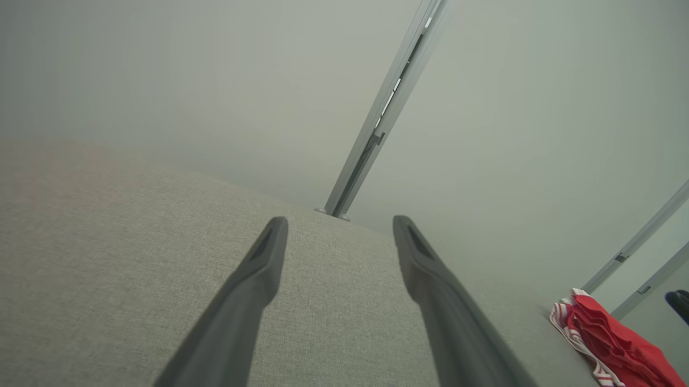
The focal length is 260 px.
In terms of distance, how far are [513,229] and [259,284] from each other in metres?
0.976

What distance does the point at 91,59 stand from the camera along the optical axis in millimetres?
545

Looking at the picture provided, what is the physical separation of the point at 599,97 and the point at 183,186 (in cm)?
100.6

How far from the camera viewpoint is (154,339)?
6.79 inches

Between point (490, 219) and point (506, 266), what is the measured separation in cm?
22.7

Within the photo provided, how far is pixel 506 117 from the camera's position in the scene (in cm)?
70.1

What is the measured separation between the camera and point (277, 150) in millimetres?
678

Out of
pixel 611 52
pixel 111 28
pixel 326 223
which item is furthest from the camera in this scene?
pixel 611 52

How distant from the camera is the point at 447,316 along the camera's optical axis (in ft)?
0.210

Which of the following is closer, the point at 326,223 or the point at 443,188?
the point at 326,223

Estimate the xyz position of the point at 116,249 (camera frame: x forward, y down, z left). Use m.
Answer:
(0.218, 0.040, 0.194)

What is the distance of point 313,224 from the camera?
0.403 metres

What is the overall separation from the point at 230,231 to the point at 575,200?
1018mm

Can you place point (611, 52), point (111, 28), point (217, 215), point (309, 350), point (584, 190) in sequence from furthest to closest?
point (584, 190) → point (611, 52) → point (111, 28) → point (217, 215) → point (309, 350)

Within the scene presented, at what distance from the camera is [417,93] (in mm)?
660

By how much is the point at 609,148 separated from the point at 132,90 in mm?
1286

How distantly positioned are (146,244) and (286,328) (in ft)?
0.486

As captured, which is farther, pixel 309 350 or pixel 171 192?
pixel 171 192

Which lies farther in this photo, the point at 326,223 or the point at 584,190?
the point at 584,190

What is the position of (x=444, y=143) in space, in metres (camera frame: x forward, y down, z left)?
(0.721, -0.164, -0.274)

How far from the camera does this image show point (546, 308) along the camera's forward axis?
51.2 cm

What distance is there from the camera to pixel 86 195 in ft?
0.846

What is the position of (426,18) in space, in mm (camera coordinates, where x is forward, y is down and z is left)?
(589, -421, -184)
